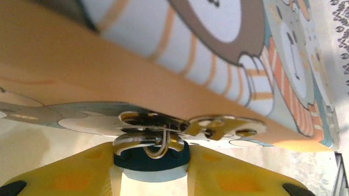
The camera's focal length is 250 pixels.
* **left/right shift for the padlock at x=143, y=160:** Left by 0.3 centimetres
